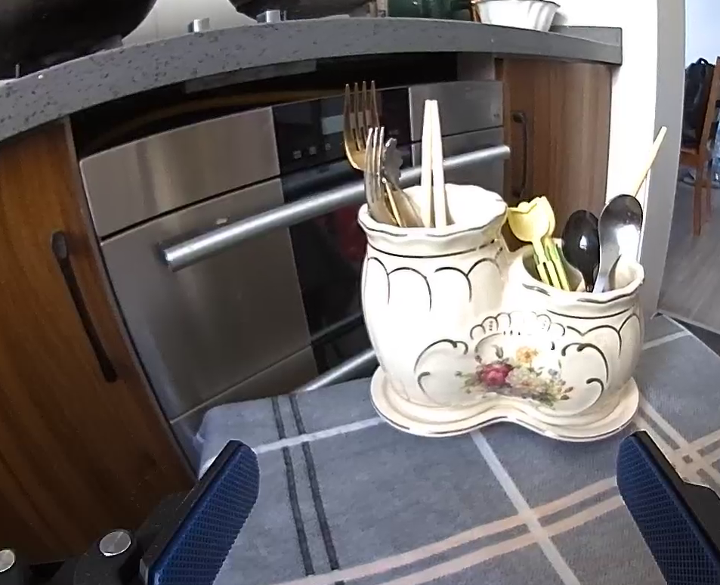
Operator: Please identify which of point (638, 502) and the ceramic holder located at (500, 322) is nearest the camera.
Robot: point (638, 502)
Operator: Find the depth of the desk located at (439, 571). Measure in inches. Roughly is fine.
Robot: about 8 inches
Operator: What's the as-the-crow-flies distance from the desk located at (439, 571) to the ceramic holder located at (500, 322)? Measure in inches. Roughly is fine.
Robot: about 6 inches
Operator: Depth of point (483, 128) from the viewer? Measure in inches. Roughly is fine.
Robot: about 25 inches
